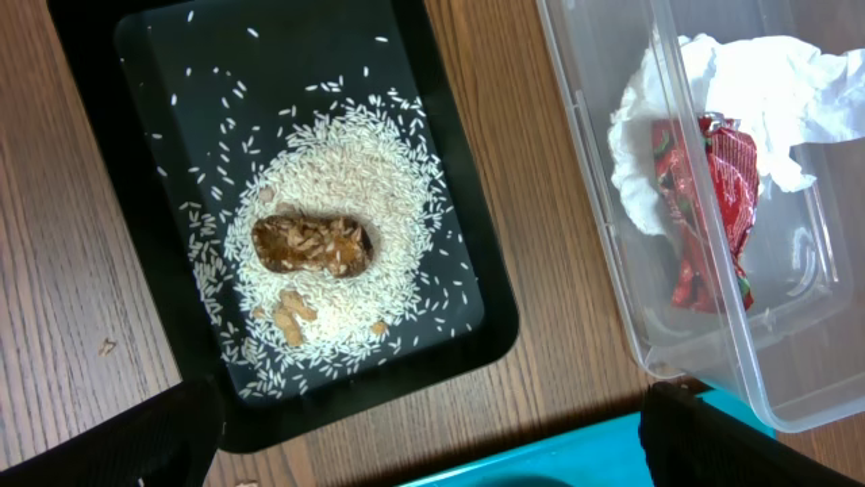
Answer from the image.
[request] How much should the hand move up or down, in its own frame, to line up with the white napkin at [764, 80], in m?
[reply] Roughly 0.043 m up.
[request] How far left or right should I steer the arm to line up with the red foil wrapper at [731, 149], in m?
[reply] Approximately 0.179 m right.
[request] How far are the fingers' ends from the shallow black rectangular plastic tray at [265, 421], in m?
[reply] 0.212 m.
[request] Distance of the white napkin at [764, 80] from the lens, in m?
[reply] Somewhere near 0.295 m.
[request] Where does the red foil wrapper at [731, 149] lie vertically with respect to the gripper's line of approach, according to the wrist camera, in m?
[reply] Estimate: 0.009 m up.
[request] How much farther forward along the gripper's axis is the red foil wrapper at [731, 149] than the fingertips, in m?
[reply] It's 0.189 m.
